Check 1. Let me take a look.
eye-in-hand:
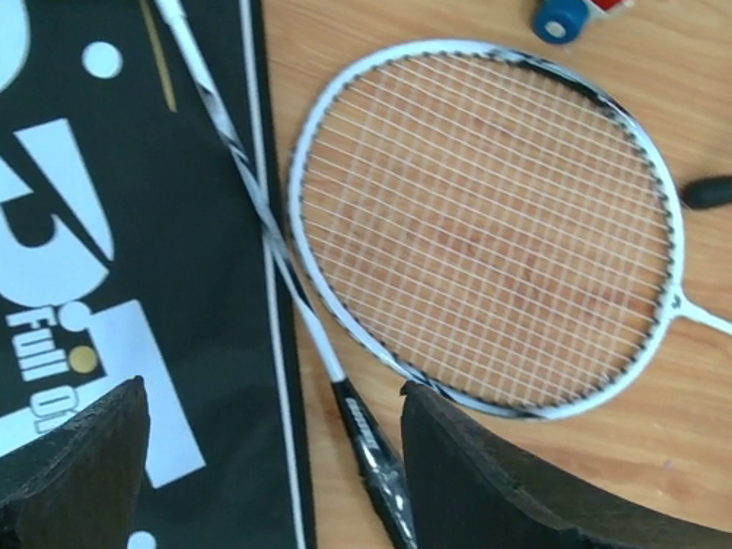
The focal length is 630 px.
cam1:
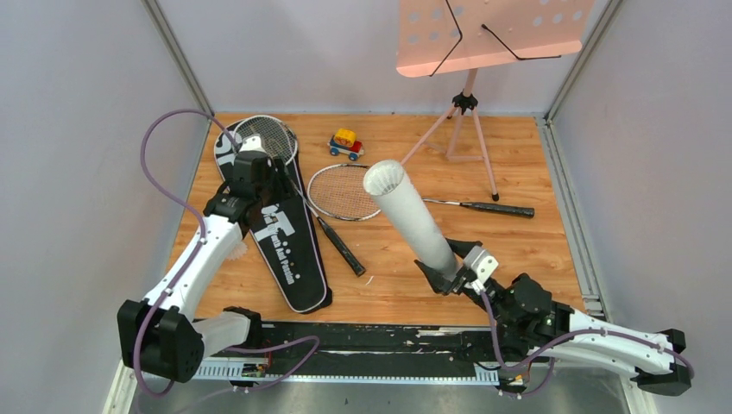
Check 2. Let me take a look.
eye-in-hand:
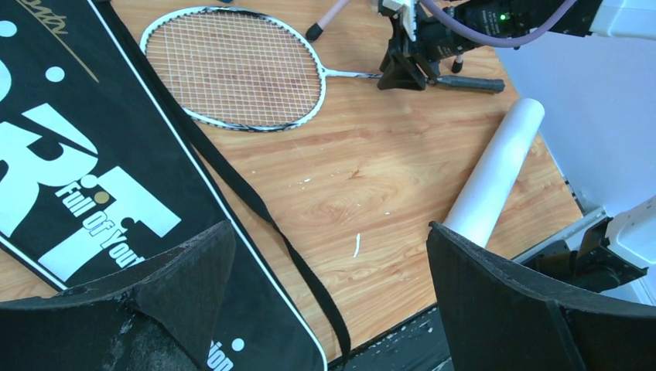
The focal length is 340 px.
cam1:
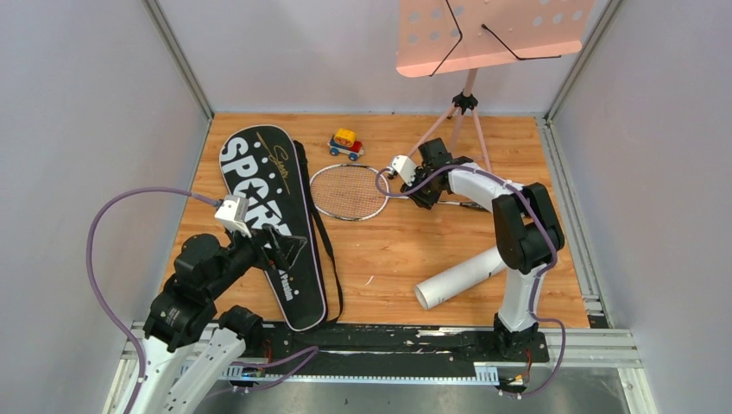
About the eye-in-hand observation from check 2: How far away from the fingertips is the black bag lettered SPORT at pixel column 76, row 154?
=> Approximately 299 mm
